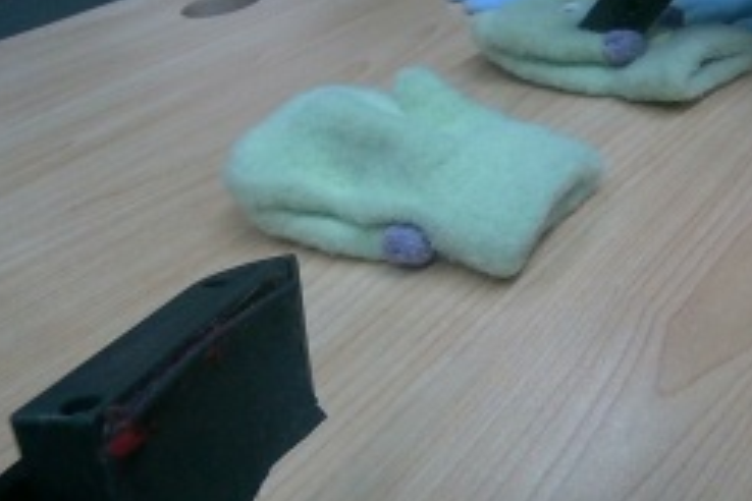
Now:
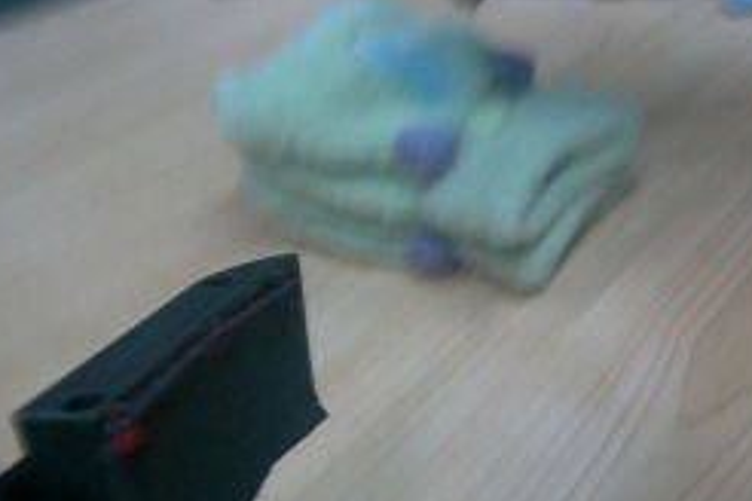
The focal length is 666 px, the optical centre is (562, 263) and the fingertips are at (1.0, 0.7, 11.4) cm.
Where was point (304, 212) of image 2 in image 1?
[286, 209]
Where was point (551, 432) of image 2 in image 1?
[536, 405]
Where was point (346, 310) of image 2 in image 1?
[333, 301]
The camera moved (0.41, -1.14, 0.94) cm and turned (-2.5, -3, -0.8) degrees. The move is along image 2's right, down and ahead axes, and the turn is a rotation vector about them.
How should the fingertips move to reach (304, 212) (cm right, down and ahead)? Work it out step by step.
In image 1: (286, 209)
Lens distortion: small
Corrected for the turn = (286, 209) rotated by (2.5, 3, 0.8) degrees = (326, 177)
Disparity in y = 177 − 212 = -35 px
Pixels from centre = 177 − 263 = -86 px
Depth = (focal length × move down − pixels from centre × move ahead) ÷ disparity = (666 × (-1.14) − (-86) × 0.94) ÷ (-35) = (-759.24 − (-80.84)) ÷ (-35) = -678.4 ÷ (-35) = 19.4 cm
Right of the camera = (x − centre x) × depth ÷ focal length = (304 − 562) × 19.4 ÷ 666 = -7.5 cm
Down from the camera = (y − centre y) × depth ÷ focal length = (212 − 263) × 19.4 ÷ 666 = -1.5 cm
Offset = (right, down, depth) − fingertips = (-7.5, -1.5, 19.4) − (1.0, 0.7, 11.4) = (-8.5, -2.2, 8.0) cm
Between the fingers? no
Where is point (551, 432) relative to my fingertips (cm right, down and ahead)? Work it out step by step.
In image 1: (536, 405)
Lens distortion: small
Corrected for the turn = (536, 405) rotated by (2.5, 3, 0.8) degrees = (569, 375)
Disparity in y = 375 − 432 = -57 px
Pixels from centre = 375 − 263 = 112 px
Depth = (focal length × move down − pixels from centre × move ahead) ÷ disparity = (666 × (-1.14) − 112 × 0.94) ÷ (-57) = (-759.24 − 105.28) ÷ (-57) = -864.52 ÷ (-57) = 15.2 cm
Right of the camera = (x − centre x) × depth ÷ focal length = (551 − 562) × 15.2 ÷ 666 = -0.3 cm
Down from the camera = (y − centre y) × depth ÷ focal length = (432 − 263) × 15.2 ÷ 666 = 3.9 cm
Offset = (right, down, depth) − fingertips = (-0.3, 3.9, 15.2) − (1.0, 0.7, 11.4) = (-1.3, 3.2, 3.8) cm
Between the fingers? no
